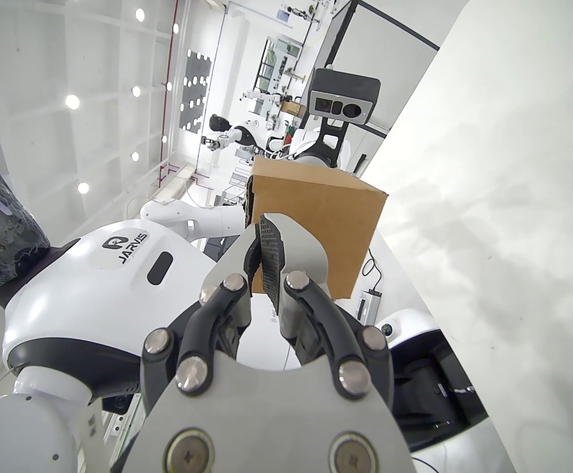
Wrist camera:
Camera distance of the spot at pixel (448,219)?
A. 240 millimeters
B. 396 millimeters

B. 396 millimeters

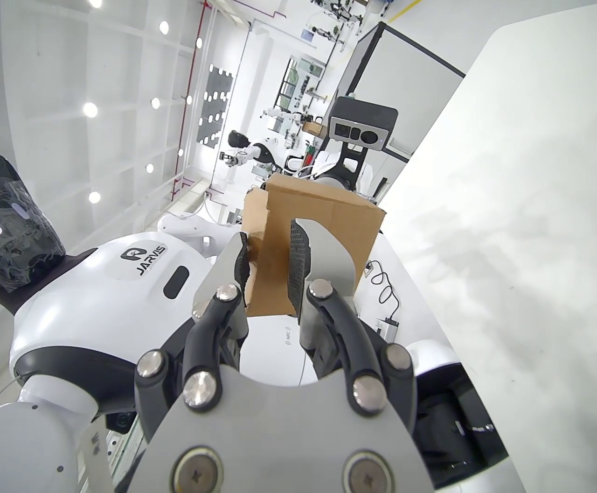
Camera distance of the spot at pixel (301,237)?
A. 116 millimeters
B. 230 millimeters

A. 116 millimeters

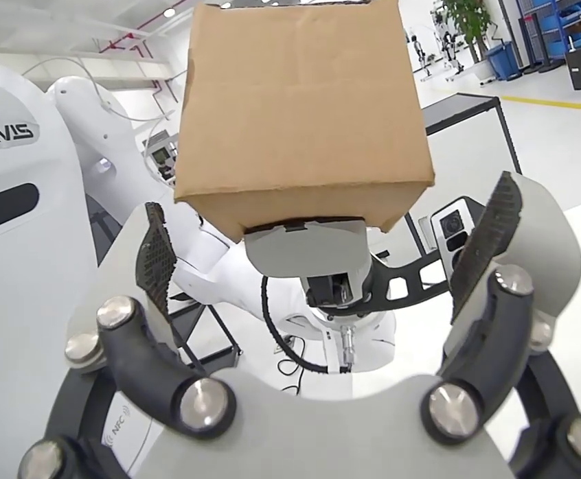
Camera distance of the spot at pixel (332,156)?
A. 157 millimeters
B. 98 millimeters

B. 98 millimeters

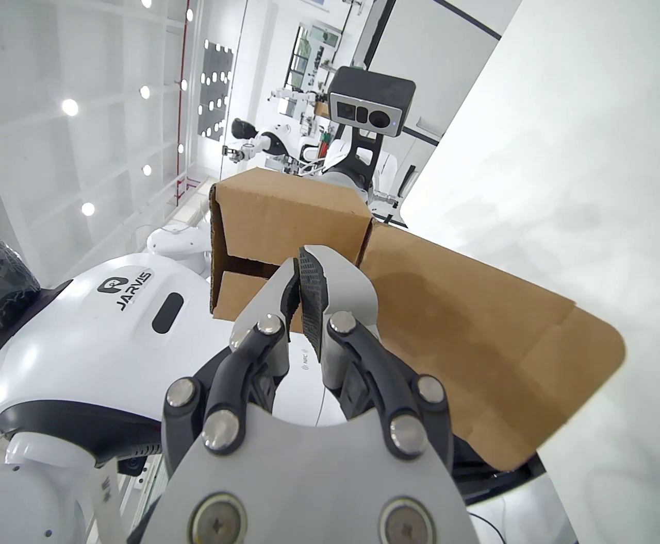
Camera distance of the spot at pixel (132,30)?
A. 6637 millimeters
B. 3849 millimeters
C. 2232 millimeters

B. 3849 millimeters

